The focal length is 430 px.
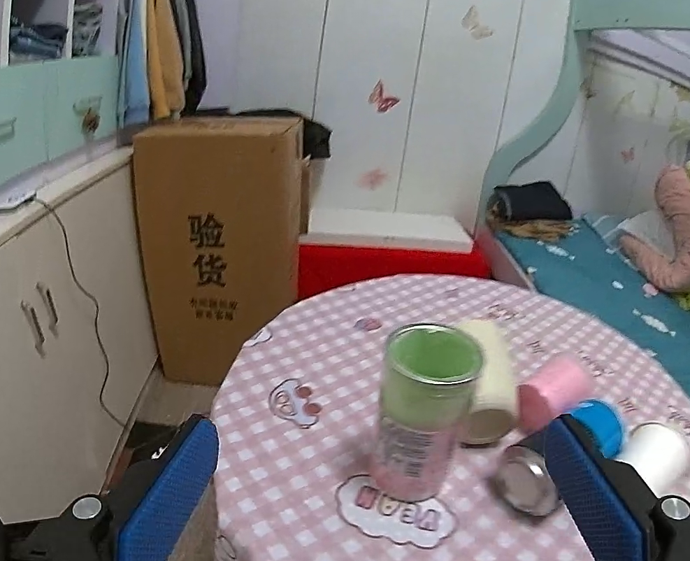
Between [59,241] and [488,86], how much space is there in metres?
1.635

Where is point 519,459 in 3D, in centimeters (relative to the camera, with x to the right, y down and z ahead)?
(13.0, 13.5, 28.3)

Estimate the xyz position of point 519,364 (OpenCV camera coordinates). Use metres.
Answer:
(0.206, 0.099, 0.473)

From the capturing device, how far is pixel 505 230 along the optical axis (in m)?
1.636

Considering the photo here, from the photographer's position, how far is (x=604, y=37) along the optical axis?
141.4cm

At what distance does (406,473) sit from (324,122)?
63.12 inches

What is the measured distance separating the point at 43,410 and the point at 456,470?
2.629ft

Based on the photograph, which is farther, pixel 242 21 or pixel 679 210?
pixel 242 21

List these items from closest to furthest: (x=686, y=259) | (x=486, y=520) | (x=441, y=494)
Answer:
(x=486, y=520) < (x=441, y=494) < (x=686, y=259)

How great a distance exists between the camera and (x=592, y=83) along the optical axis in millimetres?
1555

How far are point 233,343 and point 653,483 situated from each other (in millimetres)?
1205

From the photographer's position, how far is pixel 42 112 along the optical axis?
2.410 ft

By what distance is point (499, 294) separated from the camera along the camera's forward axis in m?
0.621

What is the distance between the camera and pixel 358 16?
1472 mm

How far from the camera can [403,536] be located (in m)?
0.279

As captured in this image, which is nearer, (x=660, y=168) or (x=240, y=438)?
(x=240, y=438)

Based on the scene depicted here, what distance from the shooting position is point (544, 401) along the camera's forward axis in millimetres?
352

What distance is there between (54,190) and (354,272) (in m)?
1.063

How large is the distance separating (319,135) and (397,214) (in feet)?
1.644

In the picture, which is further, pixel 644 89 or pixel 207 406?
pixel 644 89

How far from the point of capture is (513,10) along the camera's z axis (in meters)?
1.436

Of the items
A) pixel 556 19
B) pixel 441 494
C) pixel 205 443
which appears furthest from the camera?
pixel 556 19

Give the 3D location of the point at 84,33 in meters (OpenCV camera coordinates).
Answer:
(-0.737, -0.685, 0.881)
